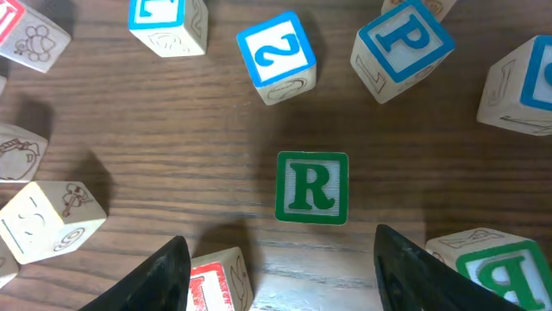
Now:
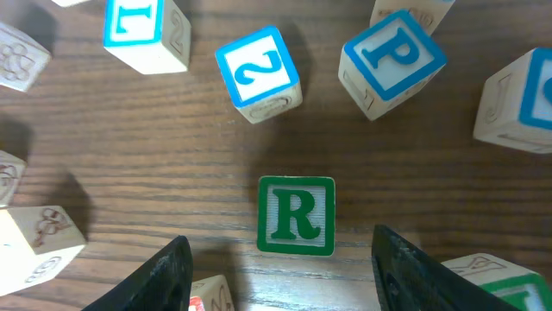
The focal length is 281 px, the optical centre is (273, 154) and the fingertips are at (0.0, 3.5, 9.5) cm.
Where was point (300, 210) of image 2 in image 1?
[315, 183]
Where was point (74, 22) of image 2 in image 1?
[95, 6]
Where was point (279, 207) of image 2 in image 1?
[296, 180]
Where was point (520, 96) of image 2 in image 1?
[522, 79]
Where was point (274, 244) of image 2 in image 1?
[291, 214]
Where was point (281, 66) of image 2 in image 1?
[299, 48]
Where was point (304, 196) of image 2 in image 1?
[320, 170]
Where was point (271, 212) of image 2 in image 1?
[288, 184]
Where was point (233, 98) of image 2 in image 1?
[253, 79]
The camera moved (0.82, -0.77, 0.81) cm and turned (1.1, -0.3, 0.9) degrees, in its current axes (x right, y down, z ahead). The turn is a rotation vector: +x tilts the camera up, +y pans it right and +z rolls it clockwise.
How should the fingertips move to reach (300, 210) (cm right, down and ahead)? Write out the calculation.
Same point in image 1: (315, 183)
Lens distortion: small
Corrected for the turn = (315, 183) rotated by (-1.1, 0.3, -0.9) degrees = (317, 188)
Parallax in y = 188 − 210 = -22 px
Pixels from centre = 188 − 154 = 34 px
Depth = (focal length × move down − pixels from centre × move ahead) / parallax = (281 × (-0.77) − 34 × 0.81) / (-22) = (-216.37 − 27.54) / (-22) = -243.91 / (-22) = 11.1 cm
Right of the camera = (x − centre x) × depth / focal length = (300 − 273) × 11.1 / 281 = 1.1 cm
Down from the camera = (y − centre y) × depth / focal length = (210 − 154) × 11.1 / 281 = 2.2 cm
Offset = (right, down, depth) − fingertips = (1.1, 2.2, 11.1) − (0.0, 3.5, 9.5) = (1.1, -1.3, 1.6) cm
If I closed now, would that point be between the fingertips? no
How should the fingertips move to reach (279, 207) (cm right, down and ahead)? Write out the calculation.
Same point in image 1: (296, 180)
Lens distortion: small
Corrected for the turn = (296, 180) rotated by (-1.1, 0.3, -0.9) degrees = (298, 185)
Parallax in y = 185 − 207 = -22 px
Pixels from centre = 185 − 154 = 31 px
Depth = (focal length × move down − pixels from centre × move ahead) / parallax = (281 × (-0.77) − 31 × 0.81) / (-22) = (-216.37 − 25.11) / (-22) = -241.48 / (-22) = 11.0 cm
Right of the camera = (x − centre x) × depth / focal length = (279 − 273) × 11.0 / 281 = 0.2 cm
Down from the camera = (y − centre y) × depth / focal length = (207 − 154) × 11.0 / 281 = 2.1 cm
Offset = (right, down, depth) − fingertips = (0.2, 2.1, 11.0) − (0.0, 3.5, 9.5) = (0.2, -1.4, 1.5) cm
If I closed now, would that point be between the fingertips? no
